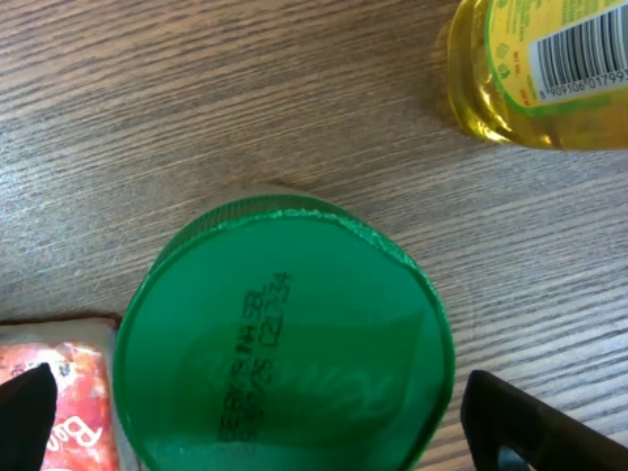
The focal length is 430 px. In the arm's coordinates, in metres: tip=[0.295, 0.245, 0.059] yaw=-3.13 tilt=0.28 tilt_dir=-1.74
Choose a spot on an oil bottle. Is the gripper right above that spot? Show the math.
Oil bottle: pixel (558, 72)
Going straight down, the gripper lands at: (257, 390)
Error right in the picture: about 0.074 m
Error up in the picture: about 0.073 m
Picture right, in the arm's axes = (cos(yaw), sin(yaw)) = (cos(-3.13), sin(-3.13)) = (-1.000, -0.012)
Picture up, in the arm's axes = (-sin(yaw), cos(yaw)) = (0.012, -1.000)
Move = error right * picture right + error up * picture up = 0.074 * (-1.000, -0.012) + 0.073 * (0.012, -1.000) = (-0.073, -0.074) m
Target = tip + move = (0.295, 0.245) + (-0.073, -0.074) = (0.222, 0.171) m
Distance to move = sqrt((-0.073)^2 + (-0.074)^2) = 0.104 m
Lined up (within 0.02 m)? 0.104 >= 0.02, so no
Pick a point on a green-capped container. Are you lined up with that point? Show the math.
Green-capped container: pixel (289, 342)
Going straight down, the gripper lands at: (257, 390)
Error right in the picture: about 0.005 m
Error up in the picture: about 0.017 m
Picture right, in the arm's axes = (cos(yaw), sin(yaw)) = (cos(-3.13), sin(-3.13)) = (-1.000, -0.012)
Picture up, in the arm's axes = (-sin(yaw), cos(yaw)) = (0.012, -1.000)
Move = error right * picture right + error up * picture up = 0.005 * (-1.000, -0.012) + 0.017 * (0.012, -1.000) = (-0.005, -0.017) m
Target = tip + move = (0.295, 0.245) + (-0.005, -0.017) = (0.290, 0.228) m
Distance to move = sqrt((-0.005)^2 + (-0.017)^2) = 0.018 m
Lined up (within 0.02 m)? 0.018 < 0.02, so yes
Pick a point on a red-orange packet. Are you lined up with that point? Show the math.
Red-orange packet: pixel (83, 408)
Going straight down, the gripper lands at: (257, 390)
Error right in the picture: about -0.056 m
Error up in the picture: about -0.029 m
Picture right, in the arm's axes = (cos(yaw), sin(yaw)) = (cos(-3.13), sin(-3.13)) = (-1.000, -0.012)
Picture up, in the arm's axes = (-sin(yaw), cos(yaw)) = (0.012, -1.000)
Move = error right * picture right + error up * picture up = -0.056 * (-1.000, -0.012) + (-0.029) * (0.012, -1.000) = (0.056, 0.030) m
Target = tip + move = (0.295, 0.245) + (0.056, 0.030) = (0.351, 0.275) m
Distance to move = sqrt(0.056^2 + 0.030^2) = 0.064 m
Lined up (within 0.02 m)? 0.064 >= 0.02, so no
